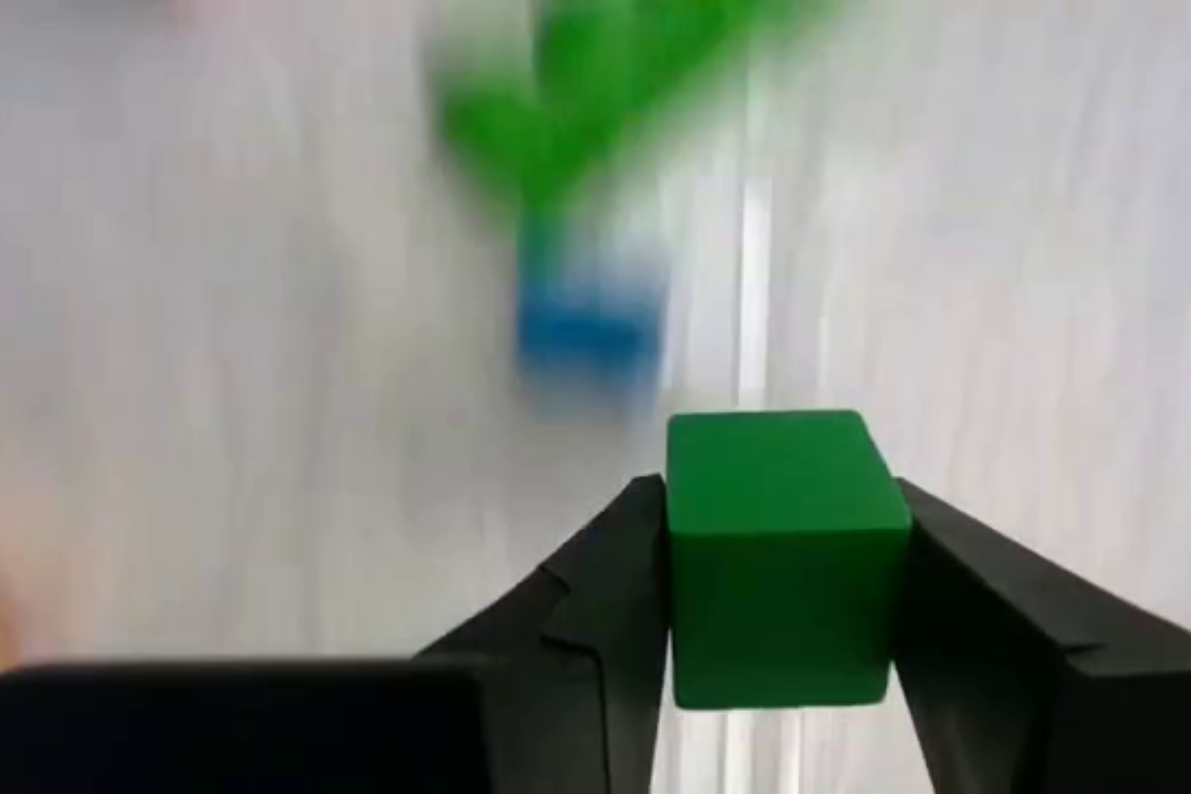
[request] What's the span of the small green cube @ (786, 550) along its longest direction (cm)? Just the number.
[reply] 4.1
[request] Give me the width of the small green cube @ (786, 550), please. Answer in cm. Just the number.
[reply] 2.9
[request] What is the distance between the camera and the small green cube @ (786, 550) (cm)? Just the number.
[reply] 8.6
